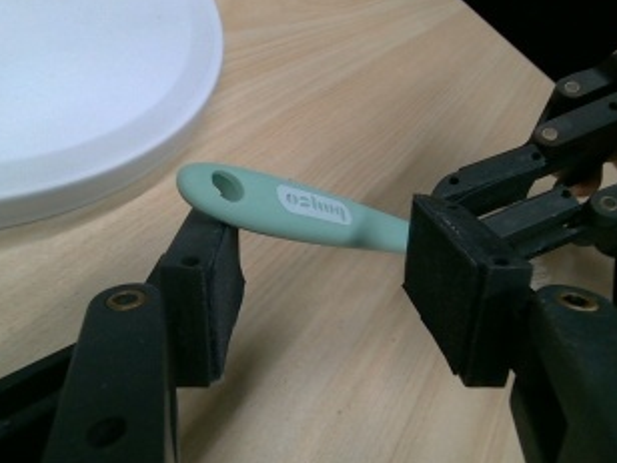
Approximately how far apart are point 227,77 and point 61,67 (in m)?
0.069

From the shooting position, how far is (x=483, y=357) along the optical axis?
8.0 centimetres

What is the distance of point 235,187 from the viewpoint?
9.2cm

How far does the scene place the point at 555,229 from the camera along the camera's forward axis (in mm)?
139

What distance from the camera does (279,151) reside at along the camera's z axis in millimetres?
179

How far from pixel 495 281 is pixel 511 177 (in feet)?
0.247

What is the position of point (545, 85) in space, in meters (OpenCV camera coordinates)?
(0.213, -0.132, 0.395)

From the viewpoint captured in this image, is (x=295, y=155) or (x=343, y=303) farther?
(x=295, y=155)

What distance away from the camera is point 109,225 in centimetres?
12.6

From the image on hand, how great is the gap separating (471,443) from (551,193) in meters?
0.087

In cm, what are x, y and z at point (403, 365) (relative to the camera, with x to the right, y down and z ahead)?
(3.3, 4.7, 15.2)

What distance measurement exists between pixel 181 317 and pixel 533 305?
0.059 m

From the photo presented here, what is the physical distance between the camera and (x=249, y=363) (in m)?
0.125

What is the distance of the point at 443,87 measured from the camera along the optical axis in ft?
0.944

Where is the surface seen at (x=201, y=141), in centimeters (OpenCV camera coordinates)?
(-4.0, -3.4, 16.1)

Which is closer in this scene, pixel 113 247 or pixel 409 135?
pixel 113 247

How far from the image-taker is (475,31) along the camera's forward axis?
382 millimetres

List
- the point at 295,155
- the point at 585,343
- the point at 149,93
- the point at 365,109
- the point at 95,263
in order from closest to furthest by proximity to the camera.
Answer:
1. the point at 585,343
2. the point at 95,263
3. the point at 149,93
4. the point at 295,155
5. the point at 365,109

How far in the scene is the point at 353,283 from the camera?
0.160m

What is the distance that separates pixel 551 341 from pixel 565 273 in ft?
0.651

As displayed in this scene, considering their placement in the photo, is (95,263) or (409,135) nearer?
(95,263)

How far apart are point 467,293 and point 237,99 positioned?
13.8 centimetres

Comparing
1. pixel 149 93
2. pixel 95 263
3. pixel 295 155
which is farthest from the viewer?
pixel 295 155
